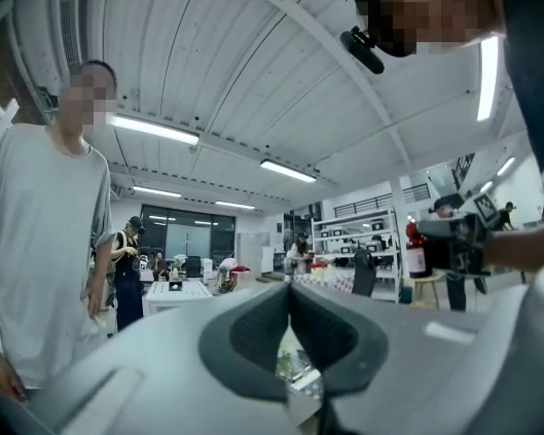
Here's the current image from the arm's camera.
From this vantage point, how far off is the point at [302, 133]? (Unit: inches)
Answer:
Approximately 82.5 inches
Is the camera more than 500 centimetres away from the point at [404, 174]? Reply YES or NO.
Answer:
NO
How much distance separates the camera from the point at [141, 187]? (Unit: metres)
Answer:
Approximately 3.065 metres
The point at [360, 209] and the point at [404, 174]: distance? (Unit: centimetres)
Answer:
Approximately 486.4 centimetres
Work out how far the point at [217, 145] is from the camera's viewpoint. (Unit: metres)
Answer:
Approximately 2.096 metres
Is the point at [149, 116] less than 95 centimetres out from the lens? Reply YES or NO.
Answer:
NO
